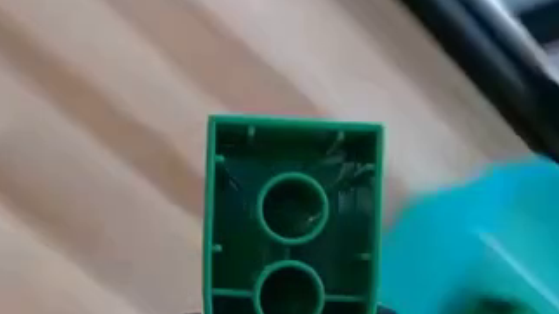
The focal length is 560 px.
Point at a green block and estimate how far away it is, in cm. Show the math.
Pixel: (294, 167)
Endpoints: (206, 296), (376, 302)
Span in pixels = sqrt((376 - 206)^2 + (302 - 296)^2) = 170 px
Actual span: about 2.9 cm
Distance = focal length * actual span / span in pixels = 560 * 2.9 / 170 = 9.6 cm
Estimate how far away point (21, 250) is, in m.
0.218
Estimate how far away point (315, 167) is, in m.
0.103
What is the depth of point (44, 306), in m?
0.221
